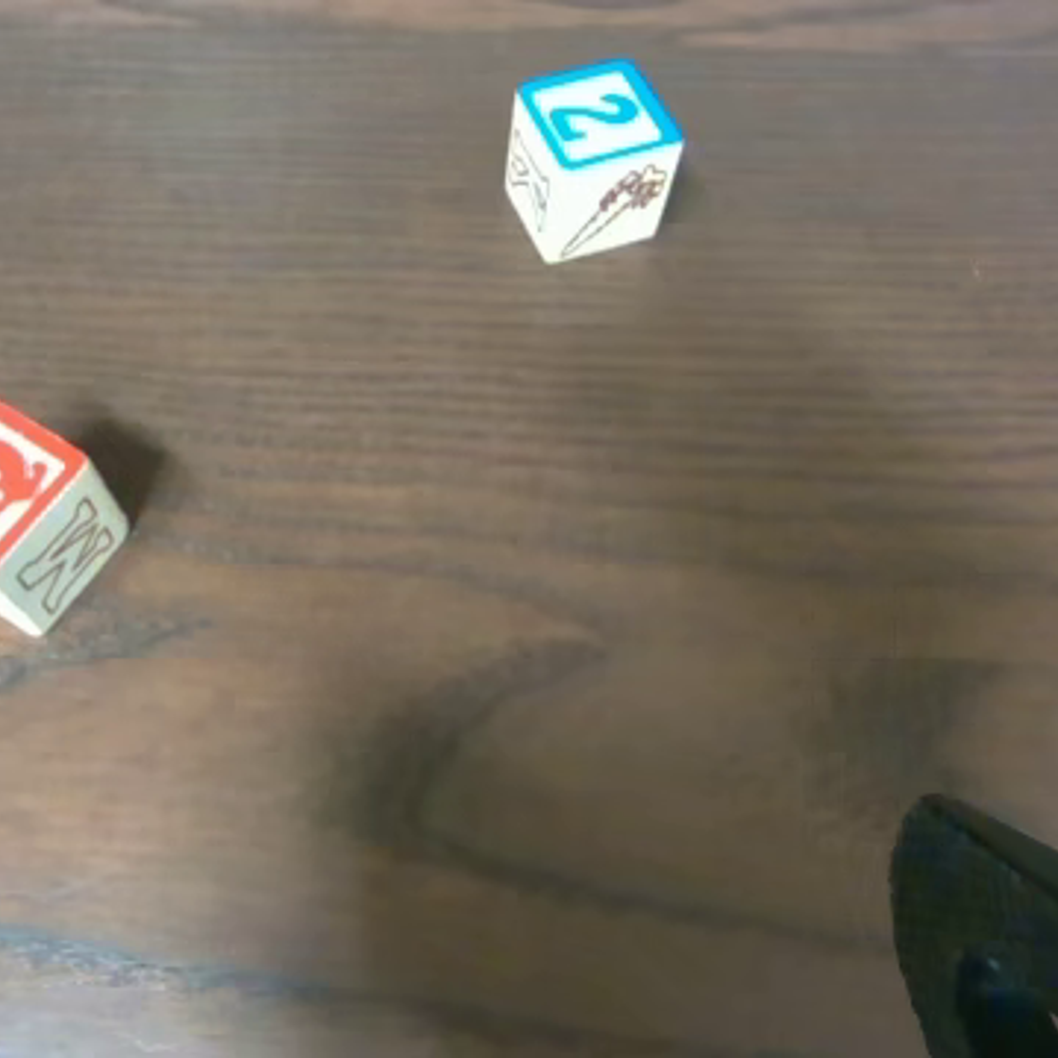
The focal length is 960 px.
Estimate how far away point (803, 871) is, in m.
0.172
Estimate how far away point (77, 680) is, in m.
0.187
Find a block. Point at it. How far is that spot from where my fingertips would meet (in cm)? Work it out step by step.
Where the fingertips would meet: pixel (412, 875), depth ≈ 9.5 cm
Block: pixel (595, 142), depth ≈ 20.8 cm
Ahead = object depth - fingertip depth = 20.8 - 9.5 = 11.3 cm
Right of the fingertips ≈ 4.0 cm
Down from the fingertips ≈ -11.8 cm
Distance = √(ahead² + right² + down²) = √(11.3² + 4.0² + (-11.8)²) = 16.8 cm
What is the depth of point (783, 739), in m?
0.182
